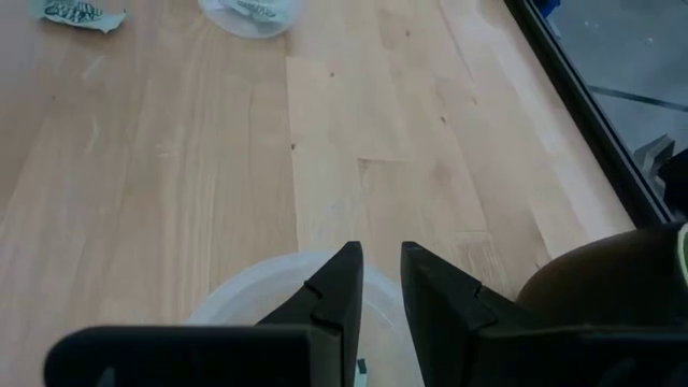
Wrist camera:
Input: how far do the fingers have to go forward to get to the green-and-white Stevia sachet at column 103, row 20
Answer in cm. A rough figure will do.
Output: Approximately 17cm.
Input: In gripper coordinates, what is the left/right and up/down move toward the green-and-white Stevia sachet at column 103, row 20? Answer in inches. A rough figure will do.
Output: Move the gripper 7in left and 3in up.
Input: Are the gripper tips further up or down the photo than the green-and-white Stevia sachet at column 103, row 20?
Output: The gripper tips are further down in the photo.
